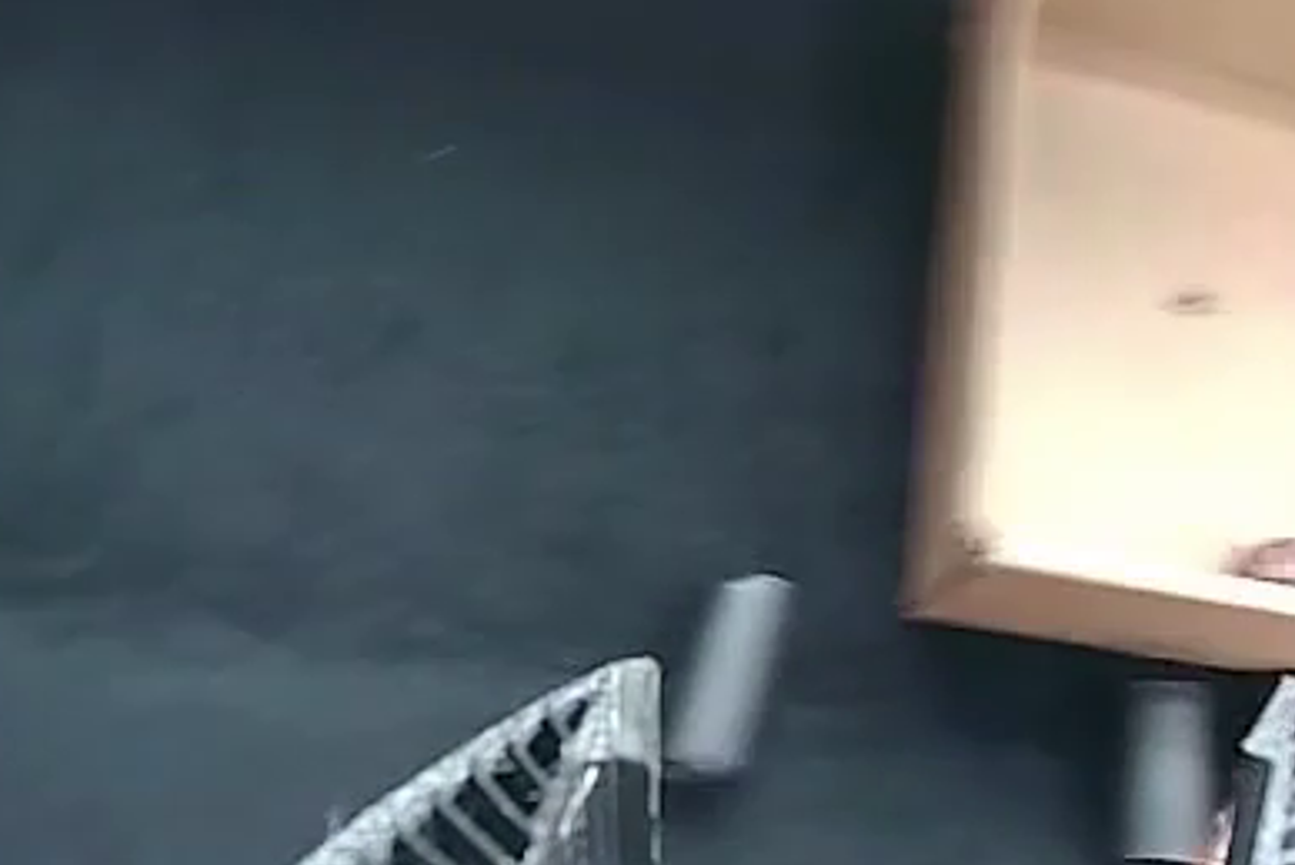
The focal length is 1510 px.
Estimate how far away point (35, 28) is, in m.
0.287
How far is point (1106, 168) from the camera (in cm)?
34.2
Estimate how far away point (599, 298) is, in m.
0.300
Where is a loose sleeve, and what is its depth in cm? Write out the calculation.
Position in the image: (729, 669)
Edges: (691, 779), (752, 574)
Size in pixels = √((752 − 691)² + (779 − 574)²) = 214 px
Actual size ≈ 3.9 cm
Depth = focal length × actual size ÷ size in pixels = 1510 × 3.9 ÷ 214 = 27.5 cm
